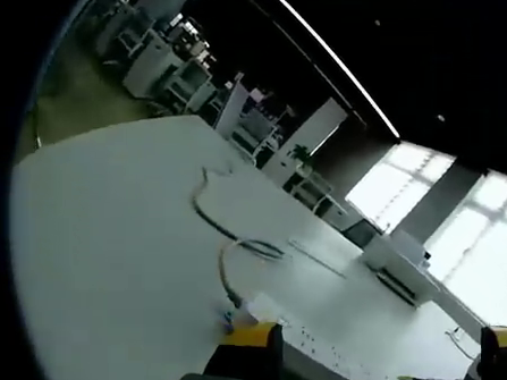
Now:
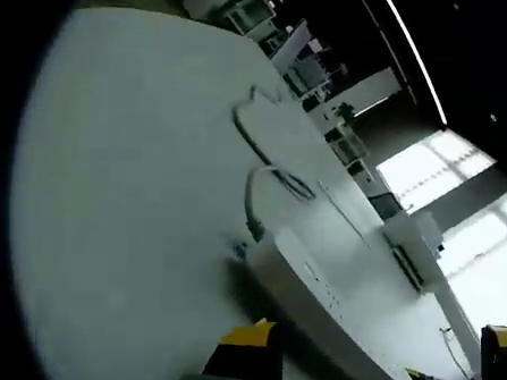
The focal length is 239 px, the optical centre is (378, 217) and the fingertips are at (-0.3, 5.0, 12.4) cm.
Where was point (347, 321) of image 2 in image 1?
[323, 353]
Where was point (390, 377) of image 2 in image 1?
out of view
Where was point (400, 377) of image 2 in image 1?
out of view
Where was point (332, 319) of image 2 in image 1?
[308, 356]
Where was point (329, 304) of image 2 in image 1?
[301, 343]
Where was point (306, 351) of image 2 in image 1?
[296, 378]
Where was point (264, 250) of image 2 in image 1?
[243, 318]
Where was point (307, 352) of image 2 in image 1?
[297, 379]
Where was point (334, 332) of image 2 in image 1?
[312, 365]
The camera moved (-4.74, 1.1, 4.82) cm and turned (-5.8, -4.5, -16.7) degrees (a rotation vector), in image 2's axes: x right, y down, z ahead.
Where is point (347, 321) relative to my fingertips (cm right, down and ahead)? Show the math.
In image 1: (323, 353)
Lens distortion: too large to triangulate
Depth by eye ≈ 17.3 cm
Right of the camera ≈ -2.4 cm
Down from the camera ≈ 8.1 cm
From the fingertips = (right, down, depth) - fingertips = (-2.4, 8.1, 17.3) - (-0.3, 5.0, 12.4) = (-2.1, 3.1, 4.9) cm
Between the fingers? no
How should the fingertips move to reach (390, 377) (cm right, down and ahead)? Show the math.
In image 1: out of view, so can't triangulate
Depth by eye ≈ 16.4 cm
Right of the camera ≈ 1.0 cm
Down from the camera ≈ 13.0 cm
From the fingertips = (right, down, depth) - fingertips = (1.0, 13.0, 16.4) - (-0.3, 5.0, 12.4) = (1.3, 8.0, 4.0) cm
Between the fingers? no
